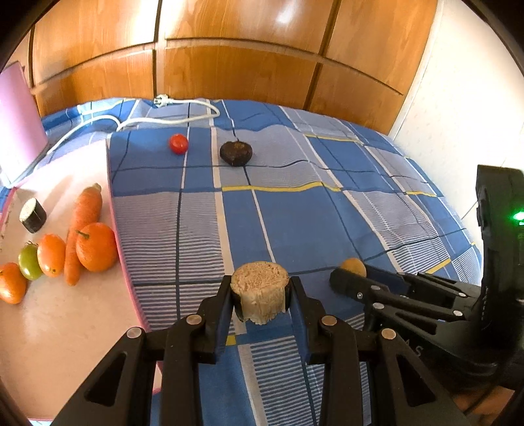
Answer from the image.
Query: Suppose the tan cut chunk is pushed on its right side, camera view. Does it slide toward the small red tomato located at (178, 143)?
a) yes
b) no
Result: a
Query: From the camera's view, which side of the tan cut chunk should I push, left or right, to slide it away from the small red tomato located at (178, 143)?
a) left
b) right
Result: a
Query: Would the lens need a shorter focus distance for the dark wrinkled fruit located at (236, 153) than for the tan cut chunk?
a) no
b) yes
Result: a
